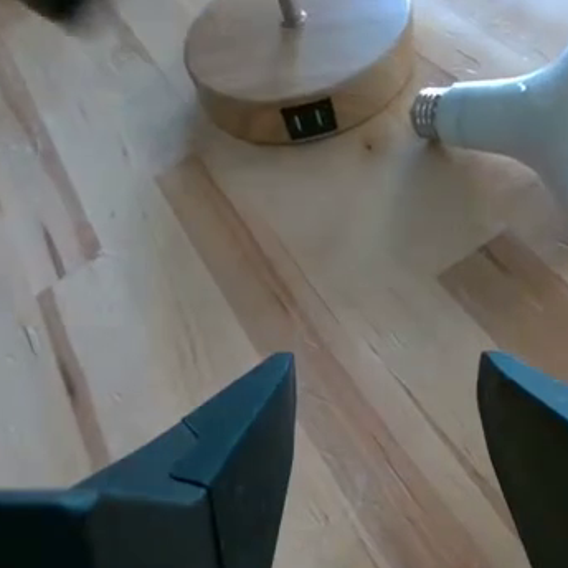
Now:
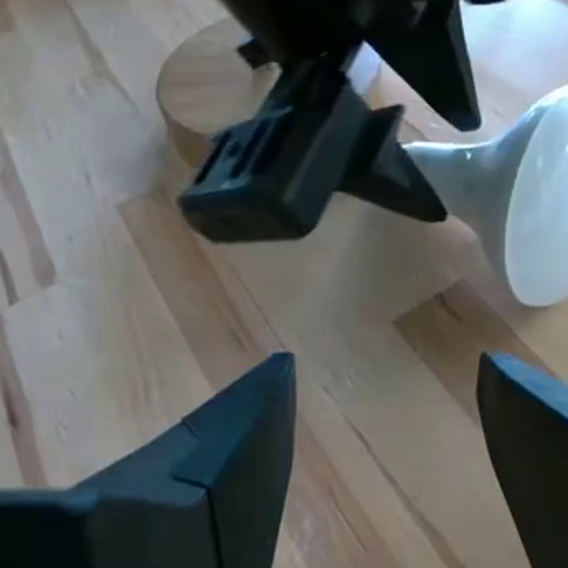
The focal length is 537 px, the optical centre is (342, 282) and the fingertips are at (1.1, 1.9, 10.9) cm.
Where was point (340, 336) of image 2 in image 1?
[383, 292]
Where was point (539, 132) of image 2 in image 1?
out of view
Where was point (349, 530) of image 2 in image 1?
[403, 488]
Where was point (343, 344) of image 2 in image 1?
[386, 301]
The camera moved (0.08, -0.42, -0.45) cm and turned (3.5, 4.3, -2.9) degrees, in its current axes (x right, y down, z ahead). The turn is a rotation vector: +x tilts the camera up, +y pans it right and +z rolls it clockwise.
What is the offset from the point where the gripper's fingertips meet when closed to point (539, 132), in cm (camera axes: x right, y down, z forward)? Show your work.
In image 1: out of view, so can't triangulate
Depth by eye ≈ 19.5 cm
Right of the camera = (x - centre x) · depth / focal length = (539 - 342) · 19.5 / 537 = 7.2 cm
Down from the camera = (y - centre y) · depth / focal length = (132 - 282) · 19.5 / 537 = -5.4 cm
From the fingertips = (right, down, depth) - fingertips = (7.2, -5.4, 19.5) - (1.1, 1.9, 10.9) = (6.1, -7.3, 8.6) cm
Between the fingers? no
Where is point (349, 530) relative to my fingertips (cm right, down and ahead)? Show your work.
In image 1: (403, 488)
Lens distortion: small
Without the rotation = (403, 488) rotated by (-3.5, -4.3, 2.9) degrees = (352, 527)
Shift in x = 352 - 349 = 3 px, too small to triangulate
Depth by eye ≈ 20.3 cm
Right of the camera = (x - centre x) · depth / focal length = (349 - 342) · 20.3 / 537 = 0.3 cm
Down from the camera = (y - centre y) · depth / focal length = (530 - 282) · 20.3 / 537 = 9.4 cm
From the fingertips = (right, down, depth) - fingertips = (0.3, 9.4, 20.3) - (1.1, 1.9, 10.9) = (-0.8, 7.5, 9.4) cm
Between the fingers? no
